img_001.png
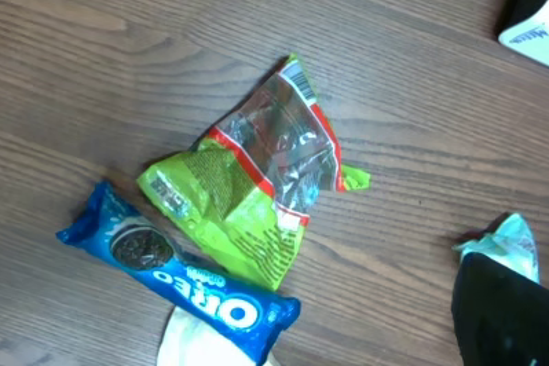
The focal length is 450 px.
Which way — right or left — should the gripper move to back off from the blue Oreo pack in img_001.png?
right
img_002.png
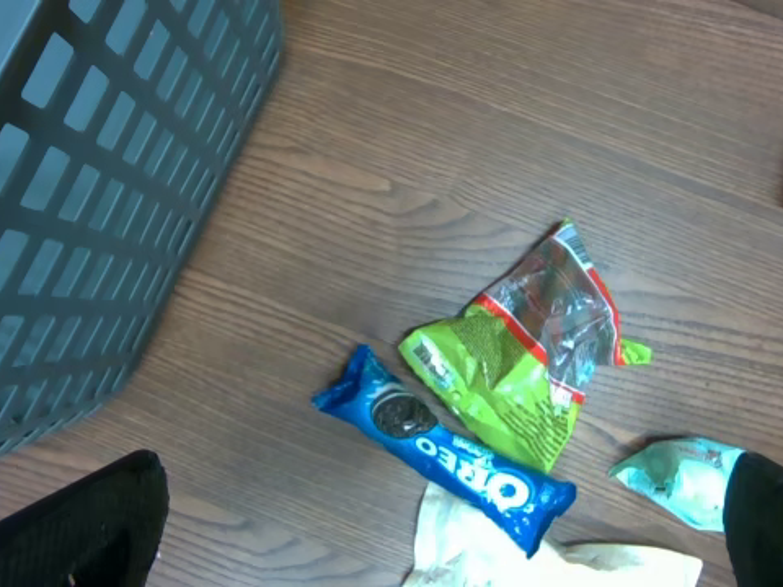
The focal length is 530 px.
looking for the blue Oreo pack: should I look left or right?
right
